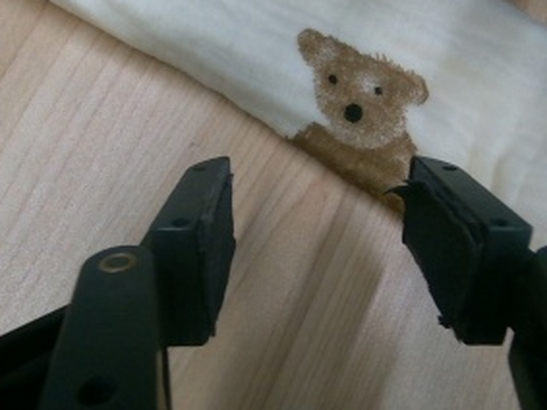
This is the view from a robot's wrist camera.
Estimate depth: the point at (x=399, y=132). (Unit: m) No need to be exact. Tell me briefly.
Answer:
Looking through the camera, the point at (x=399, y=132) is about 0.12 m away.
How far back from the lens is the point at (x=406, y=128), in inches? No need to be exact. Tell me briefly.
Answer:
The estimated depth of the point at (x=406, y=128) from the camera is 5 in.
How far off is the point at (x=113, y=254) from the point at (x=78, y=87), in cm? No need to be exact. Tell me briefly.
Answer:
The real-world distance between the point at (x=78, y=87) and the point at (x=113, y=254) is approximately 7 cm.
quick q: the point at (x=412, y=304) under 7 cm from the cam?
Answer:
No.
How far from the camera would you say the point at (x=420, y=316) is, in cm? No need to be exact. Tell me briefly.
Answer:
The distance between the lens and the point at (x=420, y=316) is 12 cm.
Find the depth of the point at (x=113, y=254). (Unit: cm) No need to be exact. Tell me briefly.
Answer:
The point at (x=113, y=254) lies at roughly 7 cm from the camera.
